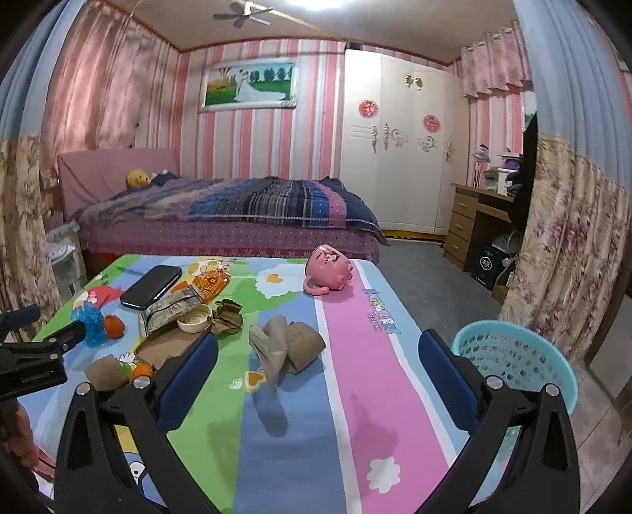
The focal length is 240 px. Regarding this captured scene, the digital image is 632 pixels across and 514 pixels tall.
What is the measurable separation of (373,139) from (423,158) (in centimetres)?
61.8

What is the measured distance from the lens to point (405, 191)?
2511 millimetres

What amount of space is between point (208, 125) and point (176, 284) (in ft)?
10.234

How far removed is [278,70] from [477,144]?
265.6 centimetres

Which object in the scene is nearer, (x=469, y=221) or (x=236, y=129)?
(x=469, y=221)

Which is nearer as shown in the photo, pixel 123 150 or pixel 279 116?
pixel 123 150

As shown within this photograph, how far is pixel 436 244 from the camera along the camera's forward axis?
2.562 m

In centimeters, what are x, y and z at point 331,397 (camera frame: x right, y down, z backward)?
(1.7, 15.7, -24.6)

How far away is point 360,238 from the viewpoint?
1.208 metres

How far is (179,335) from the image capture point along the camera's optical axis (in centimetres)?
31.1

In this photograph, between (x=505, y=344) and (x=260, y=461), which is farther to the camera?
(x=505, y=344)

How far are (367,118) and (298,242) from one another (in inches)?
72.18

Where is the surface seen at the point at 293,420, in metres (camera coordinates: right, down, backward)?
(-0.024, 0.168, -0.213)

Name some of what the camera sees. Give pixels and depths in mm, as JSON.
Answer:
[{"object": "teal basket", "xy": [514, 356], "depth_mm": 326}, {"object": "tipped pink mug", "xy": [330, 273], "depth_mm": 453}, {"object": "counter", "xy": [379, 395], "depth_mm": 246}]

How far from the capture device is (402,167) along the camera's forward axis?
2418mm

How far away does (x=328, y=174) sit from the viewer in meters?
3.022

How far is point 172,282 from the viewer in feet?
1.452

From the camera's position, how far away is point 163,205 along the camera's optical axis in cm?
119.2
